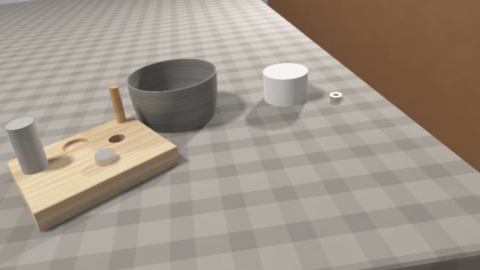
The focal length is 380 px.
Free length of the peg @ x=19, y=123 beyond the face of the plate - 4.9 centimeters
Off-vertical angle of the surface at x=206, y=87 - 2°
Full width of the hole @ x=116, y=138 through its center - 1.8 centimeters
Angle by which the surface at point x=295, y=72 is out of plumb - 90°
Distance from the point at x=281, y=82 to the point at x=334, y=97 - 7.1 centimeters
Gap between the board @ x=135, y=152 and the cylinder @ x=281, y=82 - 15.7 centimeters
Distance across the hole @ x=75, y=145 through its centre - 2.8 centimeters
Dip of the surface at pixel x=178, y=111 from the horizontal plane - 84°
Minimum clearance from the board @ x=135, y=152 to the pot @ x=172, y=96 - 0.7 centimeters
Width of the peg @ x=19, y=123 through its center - 2.5 centimeters
